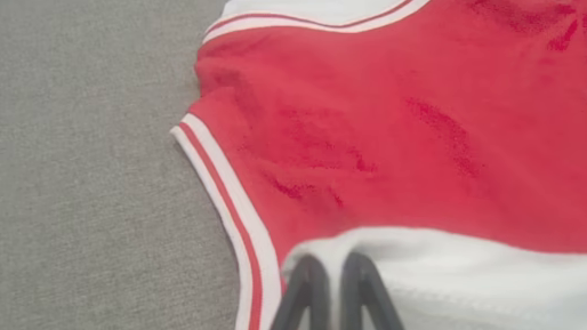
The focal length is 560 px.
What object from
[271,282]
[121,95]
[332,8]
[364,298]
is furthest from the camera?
[332,8]

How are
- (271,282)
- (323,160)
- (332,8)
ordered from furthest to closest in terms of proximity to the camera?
(332,8), (323,160), (271,282)

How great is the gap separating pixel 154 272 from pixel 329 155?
8.4 cm

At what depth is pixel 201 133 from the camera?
251 mm

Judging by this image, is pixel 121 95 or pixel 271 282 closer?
pixel 271 282

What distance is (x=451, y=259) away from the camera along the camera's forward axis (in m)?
0.120

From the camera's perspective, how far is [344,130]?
0.244 metres

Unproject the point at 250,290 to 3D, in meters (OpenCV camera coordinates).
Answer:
(-0.015, 0.045, 0.200)

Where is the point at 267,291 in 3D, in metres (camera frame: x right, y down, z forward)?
(-0.009, 0.045, 0.198)

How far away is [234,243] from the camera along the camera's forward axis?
21.5cm

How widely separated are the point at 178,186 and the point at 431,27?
6.25 inches

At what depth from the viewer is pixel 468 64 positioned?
0.282 m

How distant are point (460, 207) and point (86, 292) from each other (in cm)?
14.6

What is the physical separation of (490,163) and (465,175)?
0.013m

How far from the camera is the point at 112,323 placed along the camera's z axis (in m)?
0.196

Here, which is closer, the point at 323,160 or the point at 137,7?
the point at 323,160

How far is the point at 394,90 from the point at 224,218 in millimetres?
102

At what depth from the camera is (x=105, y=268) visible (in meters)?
0.212

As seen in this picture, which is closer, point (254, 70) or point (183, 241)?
point (183, 241)

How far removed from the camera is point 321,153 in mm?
237

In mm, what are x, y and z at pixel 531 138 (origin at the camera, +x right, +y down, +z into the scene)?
(107, -12, 247)

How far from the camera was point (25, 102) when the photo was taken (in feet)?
0.928

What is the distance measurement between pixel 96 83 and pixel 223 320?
15.1 cm
